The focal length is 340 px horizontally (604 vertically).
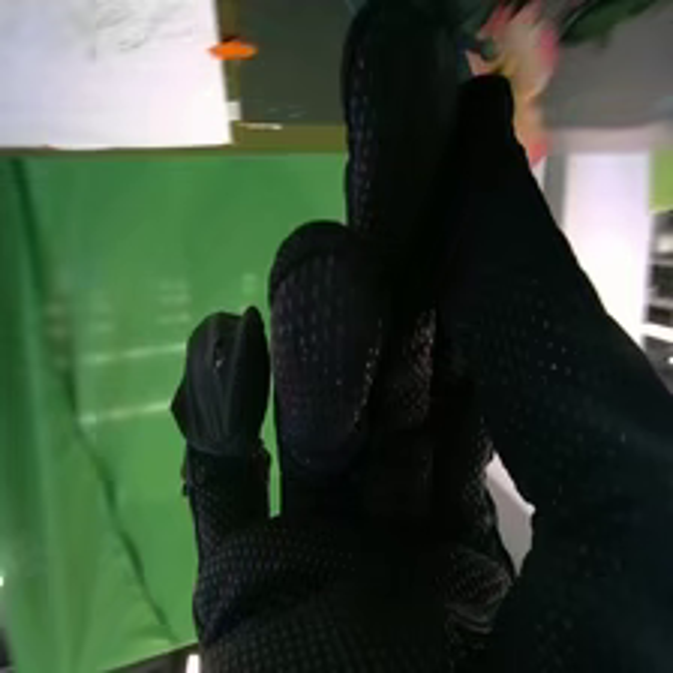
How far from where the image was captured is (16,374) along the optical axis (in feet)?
3.456

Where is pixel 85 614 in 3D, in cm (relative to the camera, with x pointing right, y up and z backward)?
(-91.7, -56.9, -121.3)

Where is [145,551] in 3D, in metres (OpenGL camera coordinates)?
(-0.730, -0.460, -1.267)

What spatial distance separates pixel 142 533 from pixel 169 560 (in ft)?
0.388

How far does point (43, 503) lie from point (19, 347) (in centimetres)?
30.1

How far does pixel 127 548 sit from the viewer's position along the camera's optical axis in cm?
124.1

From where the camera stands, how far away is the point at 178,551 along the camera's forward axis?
1311mm

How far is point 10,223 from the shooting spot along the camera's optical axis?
3.355 ft

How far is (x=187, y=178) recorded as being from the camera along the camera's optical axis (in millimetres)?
1169

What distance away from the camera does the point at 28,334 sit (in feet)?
3.469

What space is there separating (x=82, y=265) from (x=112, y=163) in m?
0.211

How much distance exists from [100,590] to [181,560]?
0.271 m

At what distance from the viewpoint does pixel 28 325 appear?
1.056 metres

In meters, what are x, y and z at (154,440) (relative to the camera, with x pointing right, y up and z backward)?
(-0.673, -0.217, -1.229)

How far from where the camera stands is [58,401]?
1.104m

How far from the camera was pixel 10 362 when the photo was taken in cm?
104.5

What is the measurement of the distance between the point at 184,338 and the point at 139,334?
0.144m

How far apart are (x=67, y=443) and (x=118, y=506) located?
0.203 metres
